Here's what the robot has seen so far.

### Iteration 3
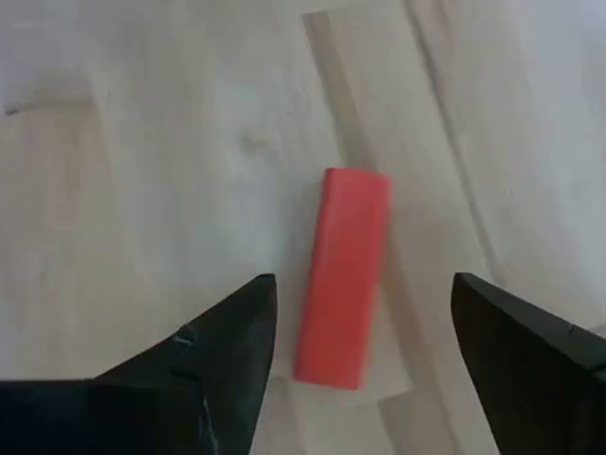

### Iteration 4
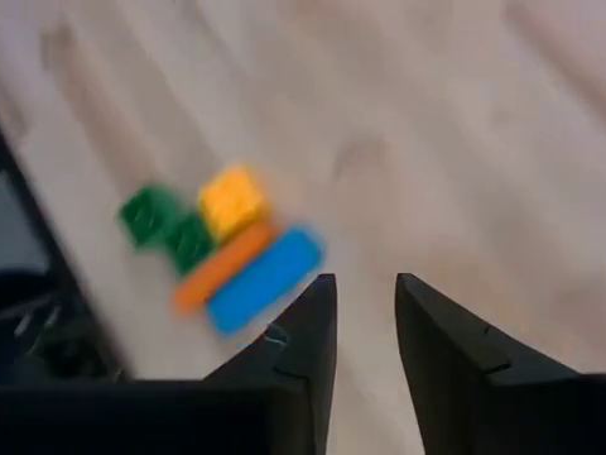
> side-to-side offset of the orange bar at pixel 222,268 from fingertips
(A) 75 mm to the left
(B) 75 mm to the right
A
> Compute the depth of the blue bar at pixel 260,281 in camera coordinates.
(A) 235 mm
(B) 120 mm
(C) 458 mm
A
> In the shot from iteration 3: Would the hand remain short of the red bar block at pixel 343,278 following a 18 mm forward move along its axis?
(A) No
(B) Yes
B
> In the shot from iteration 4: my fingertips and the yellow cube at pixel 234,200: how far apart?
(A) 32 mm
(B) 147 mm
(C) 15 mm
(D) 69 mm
B
